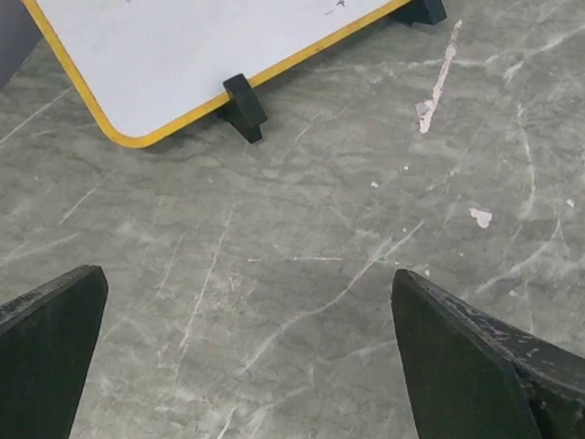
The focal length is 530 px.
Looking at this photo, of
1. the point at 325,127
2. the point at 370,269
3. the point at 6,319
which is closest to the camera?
the point at 6,319

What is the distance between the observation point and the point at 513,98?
0.34 metres

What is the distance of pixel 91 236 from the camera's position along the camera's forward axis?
29.7cm

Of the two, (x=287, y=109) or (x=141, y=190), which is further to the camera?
(x=287, y=109)

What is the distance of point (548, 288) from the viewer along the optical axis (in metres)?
0.28

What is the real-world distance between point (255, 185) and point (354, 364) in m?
0.12

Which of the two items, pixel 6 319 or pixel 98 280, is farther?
pixel 98 280

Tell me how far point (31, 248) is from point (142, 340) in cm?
8.9

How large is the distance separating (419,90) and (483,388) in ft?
0.94

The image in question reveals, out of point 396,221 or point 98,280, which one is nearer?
point 98,280

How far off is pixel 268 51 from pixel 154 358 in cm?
18.8

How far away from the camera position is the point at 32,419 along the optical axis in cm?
10.3

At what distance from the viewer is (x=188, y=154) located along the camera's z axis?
322mm

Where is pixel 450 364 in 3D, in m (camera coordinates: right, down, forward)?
(0.031, 0.028, 0.103)

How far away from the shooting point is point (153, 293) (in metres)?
0.28

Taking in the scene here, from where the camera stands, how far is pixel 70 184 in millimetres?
313

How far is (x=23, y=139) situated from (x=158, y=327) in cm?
15.9

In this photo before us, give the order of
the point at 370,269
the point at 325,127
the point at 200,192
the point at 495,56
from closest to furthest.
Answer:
the point at 370,269
the point at 200,192
the point at 325,127
the point at 495,56

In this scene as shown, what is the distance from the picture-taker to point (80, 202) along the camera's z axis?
1.007 feet

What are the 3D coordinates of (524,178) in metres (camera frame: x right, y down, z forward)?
(0.136, -0.024, 0.315)

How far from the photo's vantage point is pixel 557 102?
0.34 meters

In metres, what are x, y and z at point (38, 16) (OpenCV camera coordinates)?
(-0.138, -0.110, 0.275)

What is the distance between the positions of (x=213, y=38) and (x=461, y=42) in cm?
17.4
